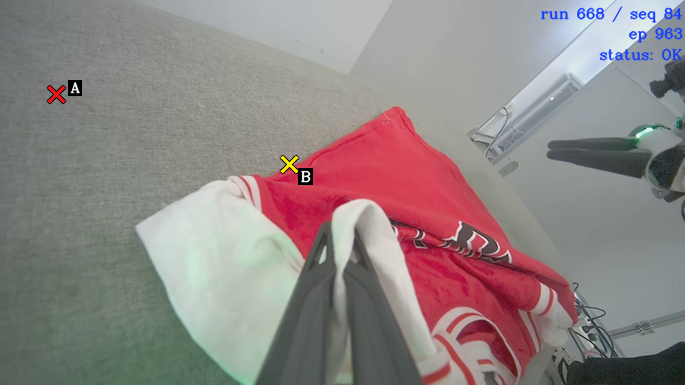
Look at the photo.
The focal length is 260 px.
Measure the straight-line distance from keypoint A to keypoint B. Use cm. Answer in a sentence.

Keypoint A and keypoint B sit about 13.4 cm from each other.

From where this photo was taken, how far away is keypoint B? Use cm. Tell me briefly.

Measured from the camera, keypoint B is 19.6 cm away.

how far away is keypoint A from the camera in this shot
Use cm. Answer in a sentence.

The picture puts keypoint A at a depth of 13.2 cm.

